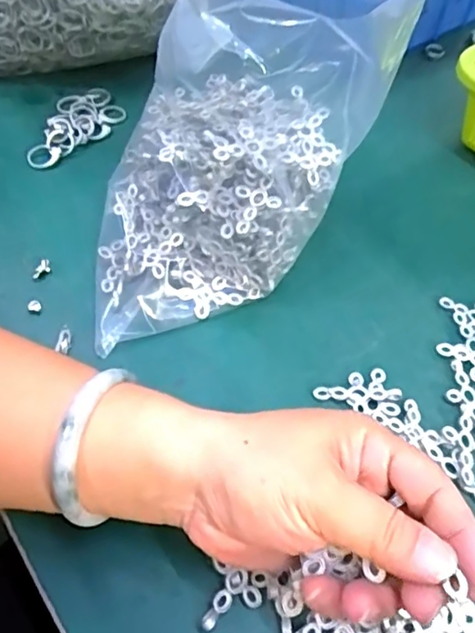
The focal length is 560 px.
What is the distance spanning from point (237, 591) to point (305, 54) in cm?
25.2

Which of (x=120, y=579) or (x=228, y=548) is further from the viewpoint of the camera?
(x=120, y=579)

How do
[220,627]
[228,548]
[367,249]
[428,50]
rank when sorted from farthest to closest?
[428,50], [367,249], [220,627], [228,548]

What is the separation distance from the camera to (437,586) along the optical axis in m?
0.203

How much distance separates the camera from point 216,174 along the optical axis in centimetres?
32.5

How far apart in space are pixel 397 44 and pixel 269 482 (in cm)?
24.5

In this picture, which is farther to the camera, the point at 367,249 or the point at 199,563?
the point at 367,249

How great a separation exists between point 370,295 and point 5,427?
0.241 metres

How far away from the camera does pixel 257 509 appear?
0.678 ft

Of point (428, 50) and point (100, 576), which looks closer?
point (100, 576)

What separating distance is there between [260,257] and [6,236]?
17.6cm

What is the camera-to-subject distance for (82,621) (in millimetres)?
262

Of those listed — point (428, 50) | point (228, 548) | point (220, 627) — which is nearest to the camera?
point (228, 548)

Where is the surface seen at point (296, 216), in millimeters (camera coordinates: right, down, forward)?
(40, -68, 371)

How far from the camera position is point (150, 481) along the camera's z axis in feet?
0.755

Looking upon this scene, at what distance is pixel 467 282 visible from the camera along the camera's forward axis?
39.4 cm

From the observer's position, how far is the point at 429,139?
0.496 m

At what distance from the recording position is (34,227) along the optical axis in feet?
1.271

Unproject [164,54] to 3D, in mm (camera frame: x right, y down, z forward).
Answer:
(-45, -163, 336)

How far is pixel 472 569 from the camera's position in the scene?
0.200m

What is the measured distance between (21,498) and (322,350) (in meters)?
0.188

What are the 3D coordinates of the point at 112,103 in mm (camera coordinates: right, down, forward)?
(-107, -183, 468)

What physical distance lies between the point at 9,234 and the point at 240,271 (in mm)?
163
